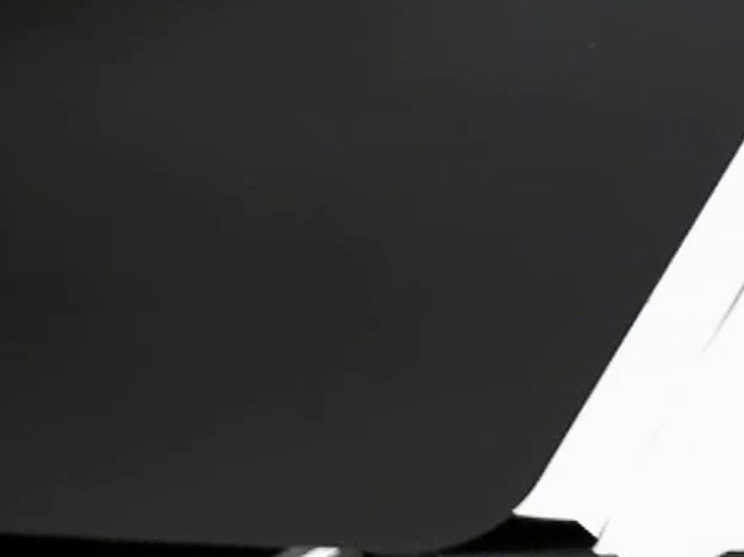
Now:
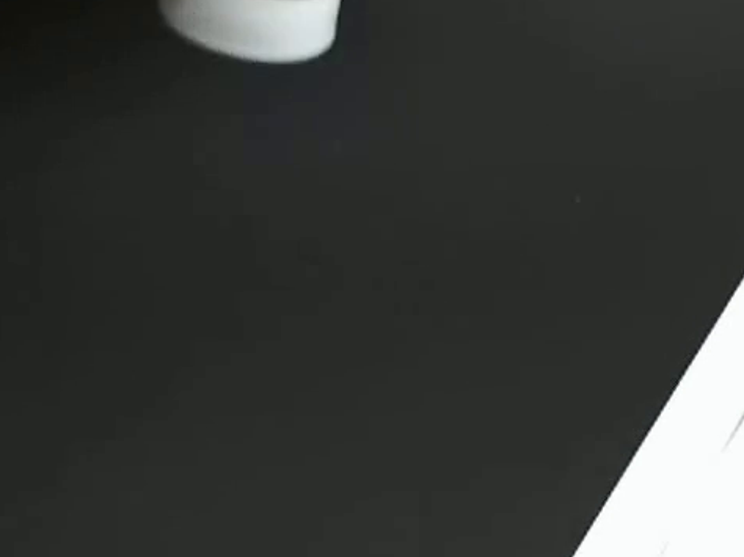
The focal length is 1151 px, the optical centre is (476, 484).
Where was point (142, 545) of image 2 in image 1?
[164, 382]
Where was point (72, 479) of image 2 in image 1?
[103, 306]
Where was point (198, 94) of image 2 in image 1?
out of view
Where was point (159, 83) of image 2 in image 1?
out of view
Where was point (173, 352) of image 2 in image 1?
[205, 176]
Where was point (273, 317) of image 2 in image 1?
[302, 147]
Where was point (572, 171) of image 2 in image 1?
[587, 14]
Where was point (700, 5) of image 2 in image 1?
out of view
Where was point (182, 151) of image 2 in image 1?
out of view
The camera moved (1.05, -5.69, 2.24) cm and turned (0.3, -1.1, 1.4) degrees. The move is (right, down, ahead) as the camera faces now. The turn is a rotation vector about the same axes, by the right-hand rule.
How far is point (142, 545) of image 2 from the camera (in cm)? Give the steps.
Same point in image 1: (164, 382)
Lens distortion: small
Corrected for the turn = (164, 382) rotated by (-0.3, 1.1, -1.4) degrees = (185, 396)
Shift in y = 396 - 545 = -149 px
Pixels from centre = 396 - 484 = -88 px
Depth = (focal length × move down - pixels from centre × move ahead) / shift = (1151 × (-5.69) - (-88) × 2.24) / (-149) = (-6549.19 - (-197.12)) / (-149) = -6352.07 / (-149) = 42.6 cm
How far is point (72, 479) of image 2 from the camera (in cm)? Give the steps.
Same point in image 1: (103, 306)
Lens distortion: small
Corrected for the turn = (103, 306) rotated by (-0.3, 1.1, -1.4) degrees = (123, 322)
Shift in y = 322 - 479 = -157 px
Pixels from centre = 322 - 484 = -162 px
Depth = (focal length × move down - pixels from centre × move ahead) / shift = (1151 × (-5.69) - (-162) × 2.24) / (-157) = (-6549.19 - (-362.88)) / (-157) = -6186.31 / (-157) = 39.4 cm
